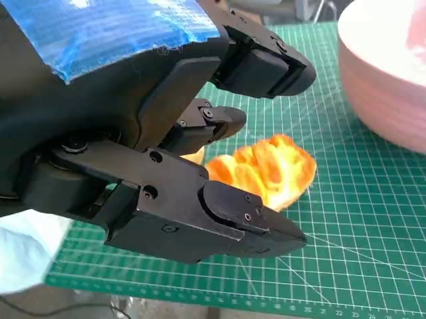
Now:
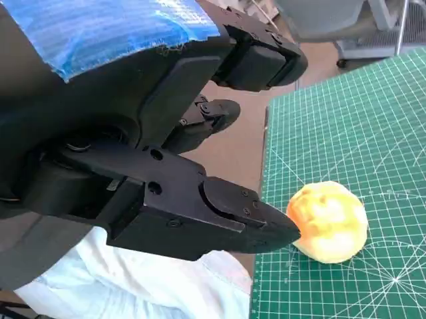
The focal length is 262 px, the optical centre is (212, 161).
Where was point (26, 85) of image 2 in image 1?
on the gripper
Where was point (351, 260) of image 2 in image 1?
hidden
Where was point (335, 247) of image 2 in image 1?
hidden
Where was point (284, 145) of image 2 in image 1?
hidden
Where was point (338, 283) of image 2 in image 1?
hidden
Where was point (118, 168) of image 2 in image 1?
on the gripper
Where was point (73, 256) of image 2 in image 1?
out of view
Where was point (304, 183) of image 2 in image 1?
hidden
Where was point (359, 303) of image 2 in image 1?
hidden
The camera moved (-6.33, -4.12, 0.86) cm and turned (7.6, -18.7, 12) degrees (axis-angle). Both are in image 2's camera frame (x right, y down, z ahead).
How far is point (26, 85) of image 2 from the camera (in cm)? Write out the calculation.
Same point in image 1: it moves with the camera, so can't triangulate
Depth by eye ≈ 4.8 cm
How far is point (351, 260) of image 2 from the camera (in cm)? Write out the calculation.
Same point in image 1: hidden, so can't triangulate
Depth by eye ≈ 23.4 cm
